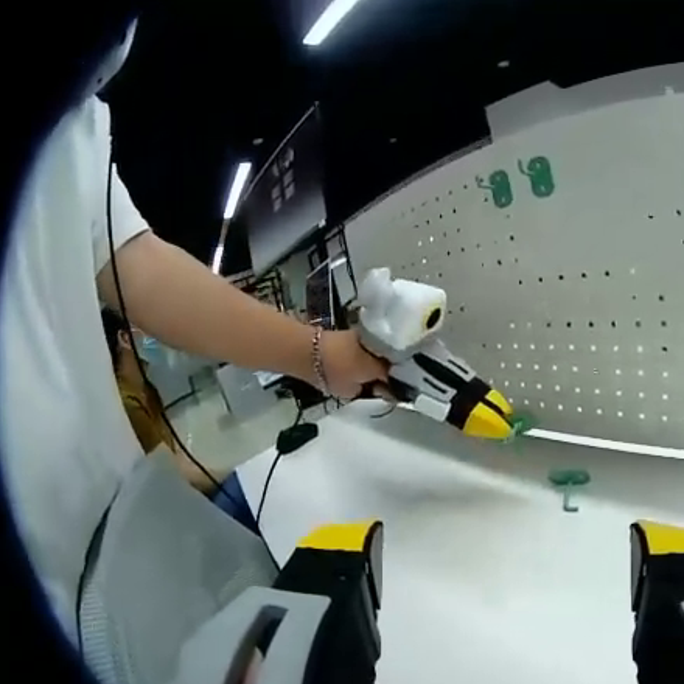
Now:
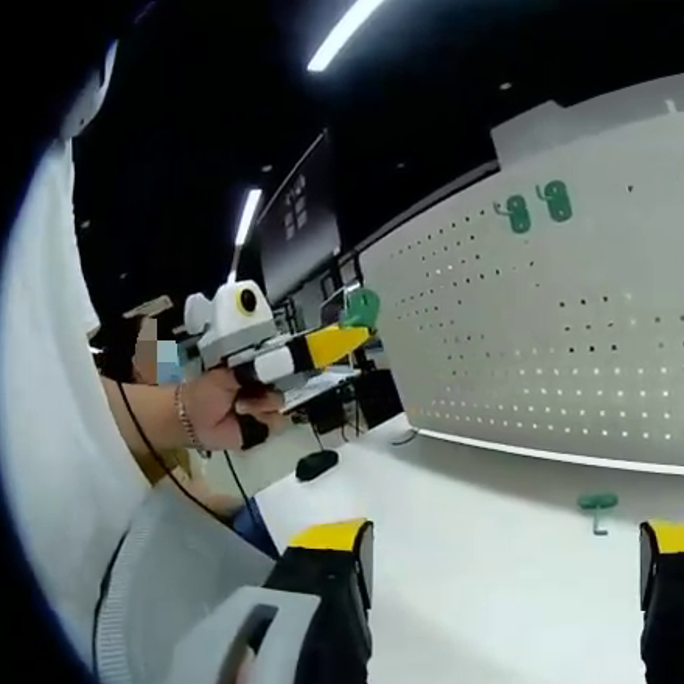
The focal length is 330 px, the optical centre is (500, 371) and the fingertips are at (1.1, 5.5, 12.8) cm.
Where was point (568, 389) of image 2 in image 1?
[544, 364]
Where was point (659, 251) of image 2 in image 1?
[641, 230]
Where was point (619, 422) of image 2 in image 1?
[594, 399]
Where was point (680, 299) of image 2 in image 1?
[659, 279]
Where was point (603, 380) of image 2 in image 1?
[579, 356]
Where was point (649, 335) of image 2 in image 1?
[626, 313]
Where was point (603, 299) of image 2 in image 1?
[582, 275]
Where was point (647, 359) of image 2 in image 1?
[623, 338]
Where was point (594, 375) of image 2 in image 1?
[570, 351]
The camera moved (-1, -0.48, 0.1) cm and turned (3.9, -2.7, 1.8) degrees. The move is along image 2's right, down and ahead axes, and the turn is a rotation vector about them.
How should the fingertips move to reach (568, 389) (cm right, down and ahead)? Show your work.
In image 1: (544, 364)
Lens distortion: small
Corrected for the turn = (544, 364) rotated by (-3.9, 2.7, -1.8) degrees = (560, 385)
Shift in x = 560 - 568 = -8 px, too small to triangulate
Depth by eye ~ 38.6 cm
Right of the camera ~ 8.1 cm
Down from the camera ~ 2.2 cm
Offset = (right, down, depth) - fingertips = (8.1, 2.2, 38.6) - (1.1, 5.5, 12.8) = (7.0, -3.3, 25.8) cm
Between the fingers? no
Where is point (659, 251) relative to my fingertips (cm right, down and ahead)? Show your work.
In image 1: (641, 230)
Lens distortion: too large to triangulate
Depth by eye ~ 26.5 cm
Right of the camera ~ 14.7 cm
Down from the camera ~ -11.1 cm
Offset = (right, down, depth) - fingertips = (14.7, -11.1, 26.5) - (1.1, 5.5, 12.8) = (13.6, -16.6, 13.7) cm
Between the fingers? no
